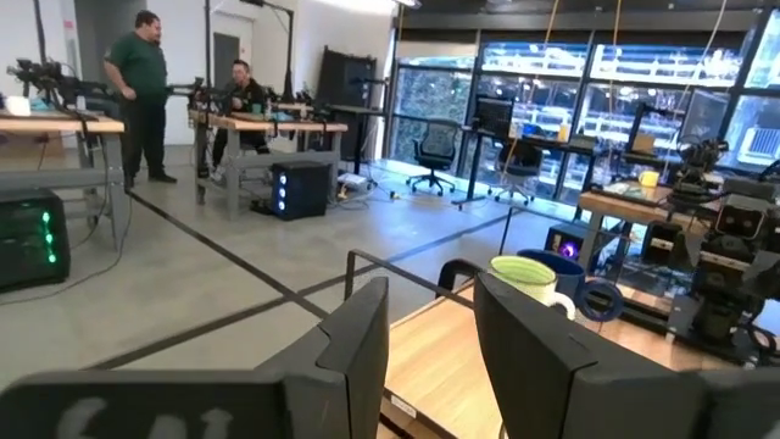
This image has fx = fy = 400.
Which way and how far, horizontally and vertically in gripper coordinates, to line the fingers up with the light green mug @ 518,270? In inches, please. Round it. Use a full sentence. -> To center the light green mug @ 518,270 on the tool axis, the gripper moves 6 in right and 7 in down.
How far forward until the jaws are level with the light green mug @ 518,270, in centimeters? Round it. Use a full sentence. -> The forward offset of the light green mug @ 518,270 from the gripper's fingertips along the gripper's axis is 38 cm.
